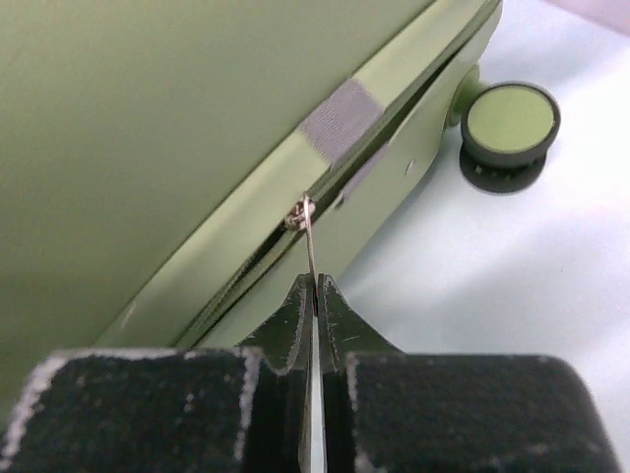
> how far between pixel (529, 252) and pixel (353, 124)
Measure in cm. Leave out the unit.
15.9
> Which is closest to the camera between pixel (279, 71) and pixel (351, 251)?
pixel (279, 71)
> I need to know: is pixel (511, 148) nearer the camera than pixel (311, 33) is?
No.
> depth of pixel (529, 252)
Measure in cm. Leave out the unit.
22.9
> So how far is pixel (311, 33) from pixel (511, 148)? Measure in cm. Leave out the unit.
14.9
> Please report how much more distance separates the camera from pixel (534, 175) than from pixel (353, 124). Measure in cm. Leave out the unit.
11.7
